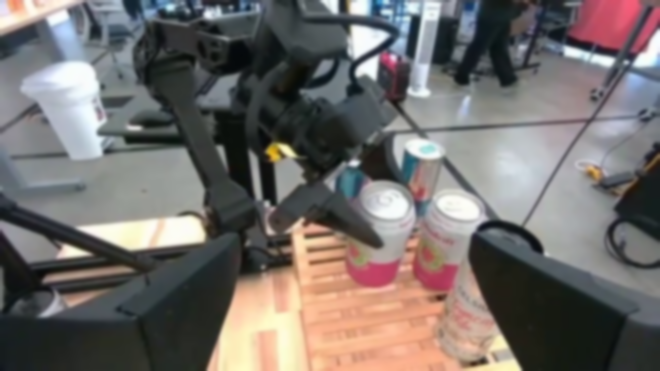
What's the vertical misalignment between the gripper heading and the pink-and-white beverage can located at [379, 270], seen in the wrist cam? down: 16.0 centimetres
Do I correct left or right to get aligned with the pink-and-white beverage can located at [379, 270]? right
